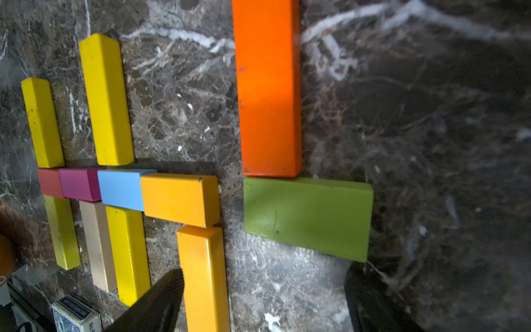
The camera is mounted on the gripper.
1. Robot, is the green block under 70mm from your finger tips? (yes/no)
Yes
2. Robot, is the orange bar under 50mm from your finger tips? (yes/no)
No
